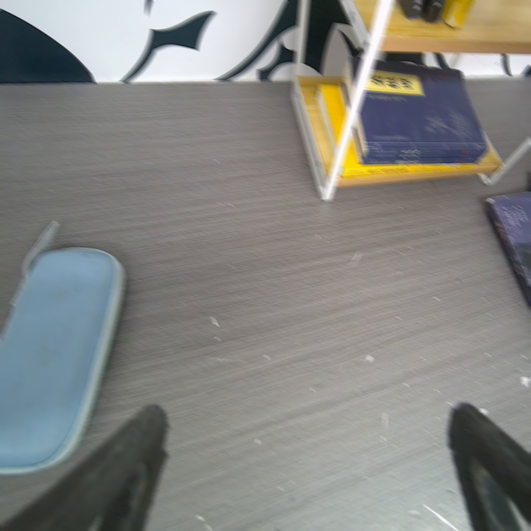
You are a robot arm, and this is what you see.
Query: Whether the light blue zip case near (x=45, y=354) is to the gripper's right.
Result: No.
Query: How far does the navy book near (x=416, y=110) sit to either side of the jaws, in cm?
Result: right by 15.8
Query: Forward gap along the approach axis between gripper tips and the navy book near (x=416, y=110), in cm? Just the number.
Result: 38.5
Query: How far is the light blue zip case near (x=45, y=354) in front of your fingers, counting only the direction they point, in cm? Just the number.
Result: 12.9
